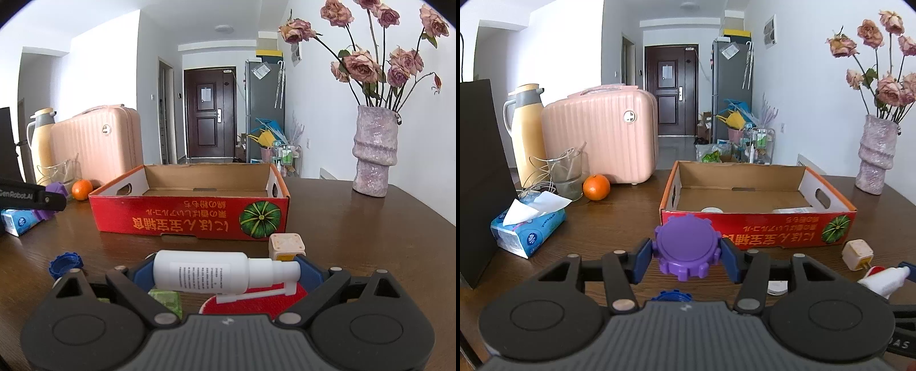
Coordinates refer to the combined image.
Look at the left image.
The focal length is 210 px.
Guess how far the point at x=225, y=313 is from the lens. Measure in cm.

16.4

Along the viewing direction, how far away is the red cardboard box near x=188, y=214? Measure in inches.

12.0

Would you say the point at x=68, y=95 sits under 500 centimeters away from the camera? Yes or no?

Yes.

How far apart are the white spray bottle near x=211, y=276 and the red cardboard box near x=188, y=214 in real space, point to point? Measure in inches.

7.8

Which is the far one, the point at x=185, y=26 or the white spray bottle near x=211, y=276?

point at x=185, y=26

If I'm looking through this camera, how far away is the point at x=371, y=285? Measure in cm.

6.9

